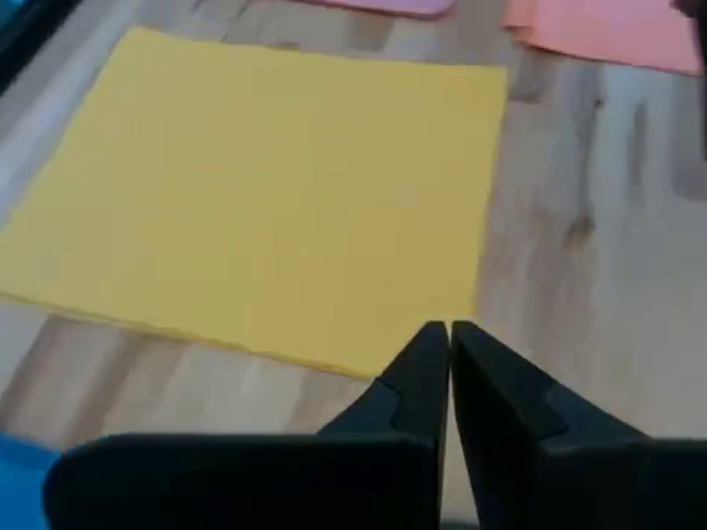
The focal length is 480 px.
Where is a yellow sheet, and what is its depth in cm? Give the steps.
Pixel: (250, 212)
Edges: (46, 165), (481, 230)
Span in the image = √((481 - 46)² + (230 - 165)²) = 440 px
Actual span ≈ 32.5 cm
Distance from the camera = focal length · actual span / span in the image = 480 · 32.5 / 440 = 35.5 cm
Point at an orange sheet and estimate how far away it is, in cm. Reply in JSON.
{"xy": [618, 29], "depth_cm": 41.7}
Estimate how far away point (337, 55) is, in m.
0.418
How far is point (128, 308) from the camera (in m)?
0.302
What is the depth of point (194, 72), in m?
0.403
